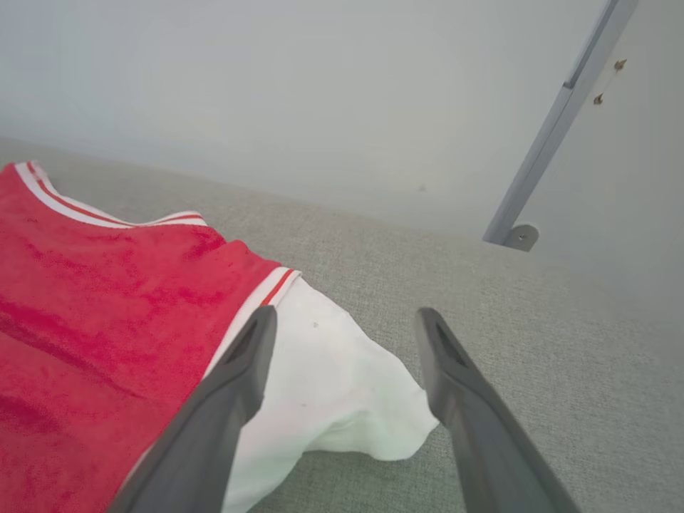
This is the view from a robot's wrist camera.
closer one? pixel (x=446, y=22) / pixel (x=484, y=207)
Pixel (x=446, y=22), by the look of it.
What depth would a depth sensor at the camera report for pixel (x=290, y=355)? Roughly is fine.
Estimated at 7 in.
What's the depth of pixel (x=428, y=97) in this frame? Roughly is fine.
Looks like 15 in.
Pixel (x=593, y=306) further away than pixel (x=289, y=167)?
No.
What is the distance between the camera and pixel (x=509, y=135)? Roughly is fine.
It's 16 in away.
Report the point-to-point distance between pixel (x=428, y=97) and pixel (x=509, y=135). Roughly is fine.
It's about 4 in.
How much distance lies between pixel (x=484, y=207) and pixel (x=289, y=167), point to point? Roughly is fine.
Looks like 10 in.
